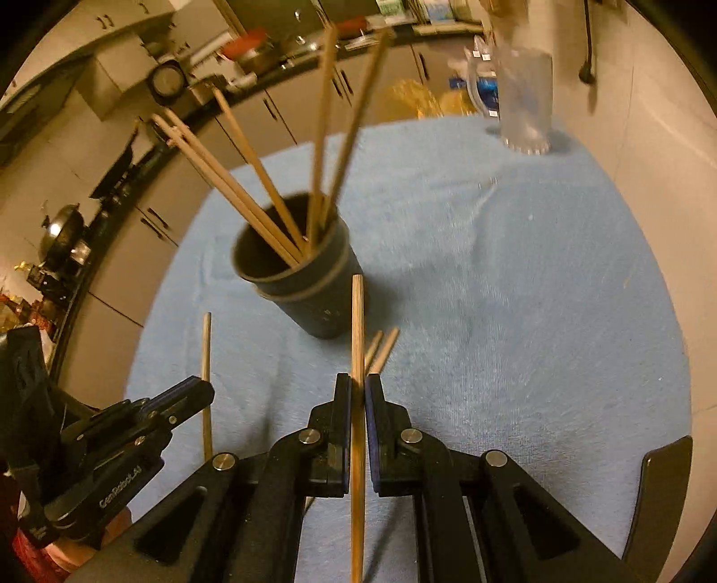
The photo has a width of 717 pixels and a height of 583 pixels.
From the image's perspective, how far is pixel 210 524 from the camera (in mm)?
42

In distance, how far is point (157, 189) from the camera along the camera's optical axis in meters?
0.856

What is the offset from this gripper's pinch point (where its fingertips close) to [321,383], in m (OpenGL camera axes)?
(-0.028, -0.025, -0.096)

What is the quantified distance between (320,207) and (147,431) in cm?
17.4

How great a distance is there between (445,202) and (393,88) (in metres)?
0.466

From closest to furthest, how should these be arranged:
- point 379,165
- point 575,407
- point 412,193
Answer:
point 575,407
point 412,193
point 379,165

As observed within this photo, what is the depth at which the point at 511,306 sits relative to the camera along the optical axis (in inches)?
7.93

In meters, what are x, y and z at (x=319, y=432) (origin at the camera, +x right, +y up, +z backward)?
(-0.011, -0.039, -0.081)

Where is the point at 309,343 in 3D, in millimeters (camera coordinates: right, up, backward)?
(-40, -31, -247)

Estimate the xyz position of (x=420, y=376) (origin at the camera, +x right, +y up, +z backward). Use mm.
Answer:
(51, -50, -202)

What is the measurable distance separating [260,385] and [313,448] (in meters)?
0.186

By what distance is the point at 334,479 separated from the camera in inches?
2.63

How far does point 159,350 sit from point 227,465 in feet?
1.148

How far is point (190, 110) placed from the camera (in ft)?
3.315

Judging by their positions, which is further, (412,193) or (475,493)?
(412,193)

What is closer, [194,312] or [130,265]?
[194,312]

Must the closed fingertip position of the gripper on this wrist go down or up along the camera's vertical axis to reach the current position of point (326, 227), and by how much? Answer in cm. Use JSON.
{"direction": "up", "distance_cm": 9.0}

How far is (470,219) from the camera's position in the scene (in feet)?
0.837

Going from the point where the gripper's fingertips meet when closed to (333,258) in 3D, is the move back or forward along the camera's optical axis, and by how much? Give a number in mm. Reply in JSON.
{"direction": "forward", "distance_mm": 48}

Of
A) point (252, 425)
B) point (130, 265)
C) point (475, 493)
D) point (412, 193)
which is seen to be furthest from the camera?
point (130, 265)

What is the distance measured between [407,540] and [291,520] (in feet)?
0.518

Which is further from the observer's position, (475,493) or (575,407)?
(575,407)

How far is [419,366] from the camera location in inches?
8.12

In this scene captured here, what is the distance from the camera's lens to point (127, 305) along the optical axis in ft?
2.479

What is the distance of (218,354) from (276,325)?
81 millimetres

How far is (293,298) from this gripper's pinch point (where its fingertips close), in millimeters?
79

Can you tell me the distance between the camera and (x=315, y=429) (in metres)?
0.083
